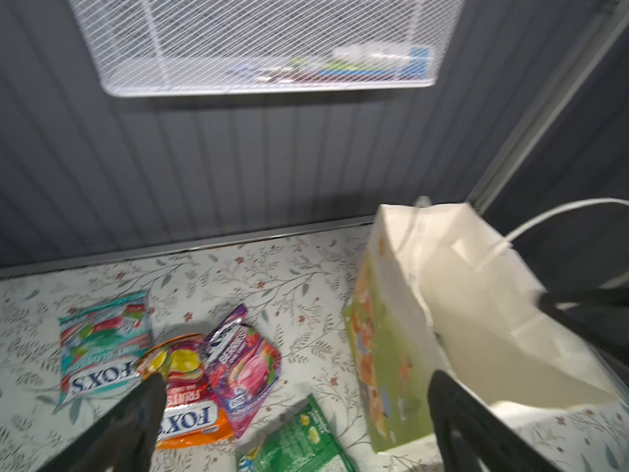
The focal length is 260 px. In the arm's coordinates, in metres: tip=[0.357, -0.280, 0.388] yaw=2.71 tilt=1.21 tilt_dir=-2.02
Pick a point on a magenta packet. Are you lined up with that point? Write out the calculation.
Magenta packet: pixel (244, 367)
Where the gripper would land if it went straight down: (279, 468)
Offset right in the picture ~ -0.057 m
Offset up in the picture ~ 0.107 m
Picture right, in the arm's axes = (cos(yaw), sin(yaw)) = (cos(2.71), sin(2.71)) = (-0.908, 0.418)
Picture up, in the arm's axes = (-sin(yaw), cos(yaw)) = (-0.418, -0.908)
Move = offset right * picture right + offset up * picture up = -0.057 * (-0.908, 0.418) + 0.107 * (-0.418, -0.908) = (0.007, -0.121) m
New position = tip + move = (0.357, -0.280) + (0.007, -0.121) = (0.364, -0.401) m
Length of the move = sqrt(0.007**2 + (-0.121)**2) = 0.121 m
Lined up (within 0.02 m)? 0.121 >= 0.02, so no
